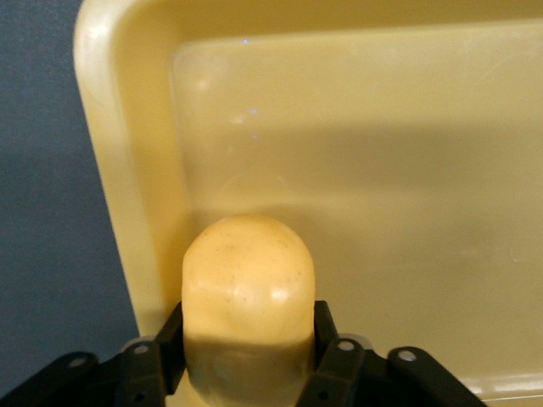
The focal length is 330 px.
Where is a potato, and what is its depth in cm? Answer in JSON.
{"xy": [248, 281], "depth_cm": 11.7}
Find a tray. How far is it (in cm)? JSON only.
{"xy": [382, 170], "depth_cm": 16.2}
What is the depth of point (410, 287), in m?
0.183
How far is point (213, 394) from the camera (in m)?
0.128
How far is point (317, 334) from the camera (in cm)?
12.9
